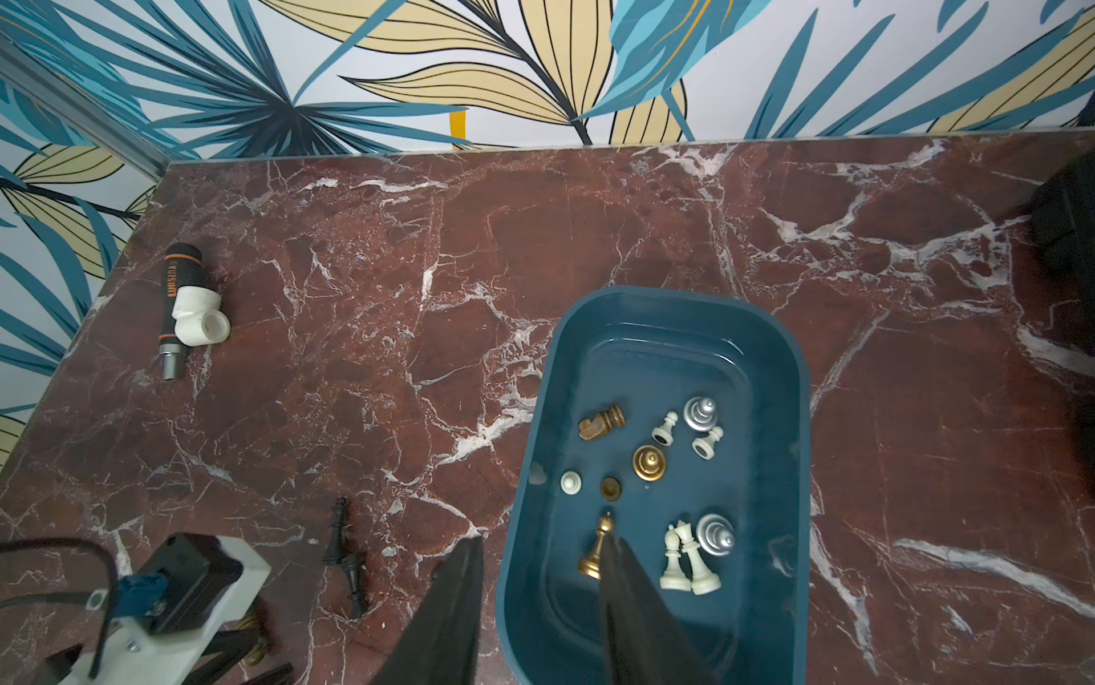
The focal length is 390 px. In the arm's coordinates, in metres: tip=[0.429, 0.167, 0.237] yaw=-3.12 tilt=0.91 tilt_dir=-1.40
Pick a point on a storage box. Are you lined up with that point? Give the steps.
Storage box: at (681, 297)
Spot straight below the gripper: (591, 536)
Offset right in the picture ~ 0.075 m
Offset up in the picture ~ 0.144 m
Picture right, in the arm's axes = (cos(yaw), sin(yaw)) = (cos(-3.12), sin(-3.12)) = (-1.000, -0.022)
Picture up, in the arm's axes = (-sin(yaw), cos(yaw)) = (0.022, -1.000)
Move = offset right * picture right + offset up * picture up = 0.075 * (-1.000, -0.022) + 0.144 * (0.022, -1.000) = (-0.072, -0.146) m
Goal = tip + move = (0.429, 0.167) + (-0.072, -0.146) = (0.357, 0.021) m
Length of the move = sqrt((-0.072)**2 + (-0.146)**2) = 0.163 m
Lined up (within 0.02 m)? 0.163 >= 0.02, so no
